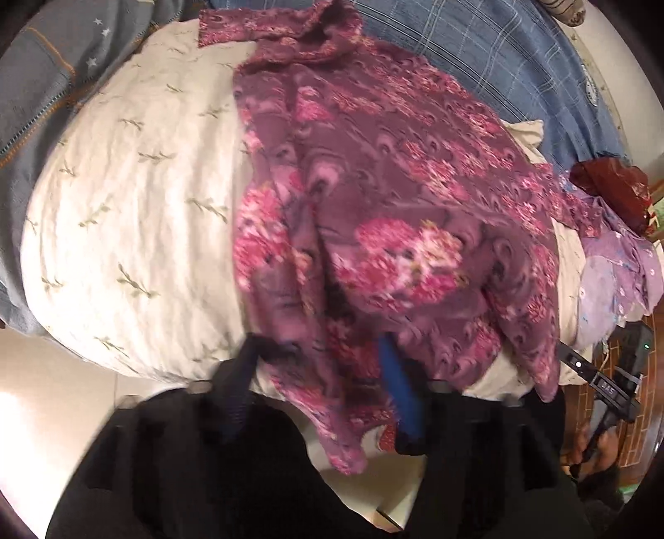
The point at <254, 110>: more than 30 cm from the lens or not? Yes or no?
No
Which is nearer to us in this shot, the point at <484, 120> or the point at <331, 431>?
The point at <331, 431>
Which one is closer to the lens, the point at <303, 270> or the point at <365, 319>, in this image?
The point at <303, 270>
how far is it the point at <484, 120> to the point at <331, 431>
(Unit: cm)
About 45.4 cm
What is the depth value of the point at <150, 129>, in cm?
About 12.5 cm
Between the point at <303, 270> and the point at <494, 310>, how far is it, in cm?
About 14.5 cm
